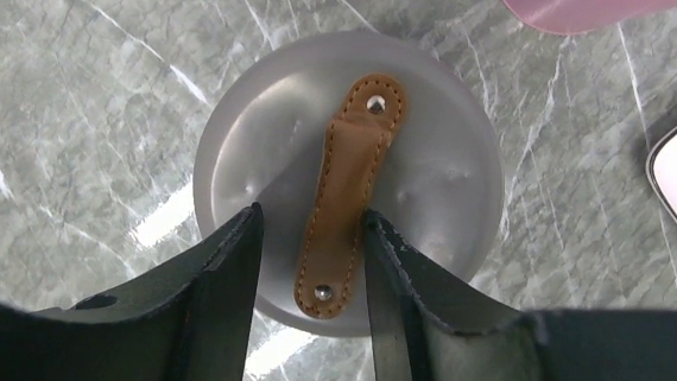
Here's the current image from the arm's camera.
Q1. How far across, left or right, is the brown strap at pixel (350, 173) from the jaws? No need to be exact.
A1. 1 centimetre to the right.

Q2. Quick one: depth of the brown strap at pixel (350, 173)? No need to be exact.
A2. It's 14 centimetres away.

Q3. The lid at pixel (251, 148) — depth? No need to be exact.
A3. It's roughly 15 centimetres from the lens.

